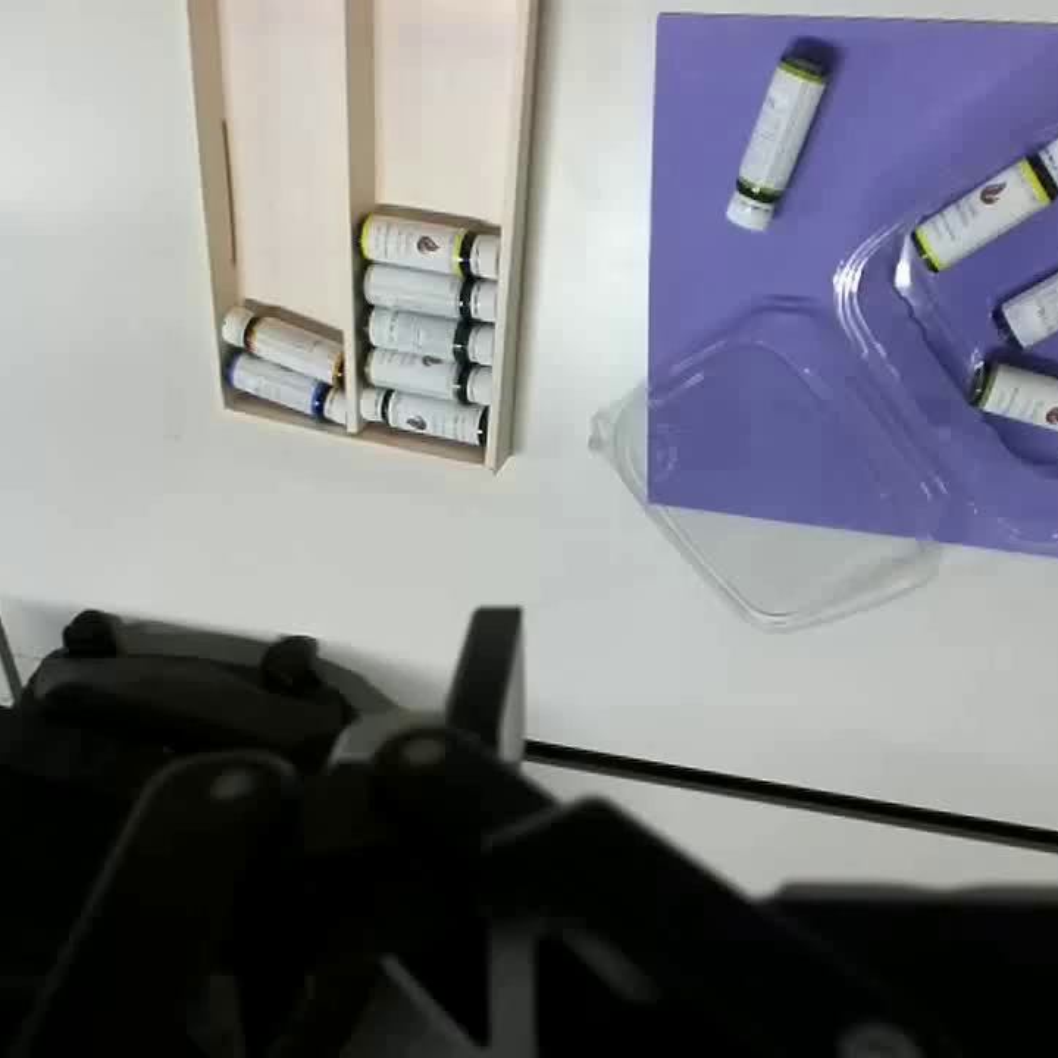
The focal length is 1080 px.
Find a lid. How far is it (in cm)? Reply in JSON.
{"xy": [786, 470], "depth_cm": 60.6}
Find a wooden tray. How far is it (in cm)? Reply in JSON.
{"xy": [426, 109], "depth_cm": 55.6}
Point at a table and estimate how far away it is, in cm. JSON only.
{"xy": [112, 506], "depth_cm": 73.9}
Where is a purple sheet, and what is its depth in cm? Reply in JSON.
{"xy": [706, 310], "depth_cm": 57.2}
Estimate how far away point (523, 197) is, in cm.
56.1
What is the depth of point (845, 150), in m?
0.517
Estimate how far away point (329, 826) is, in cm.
11.1
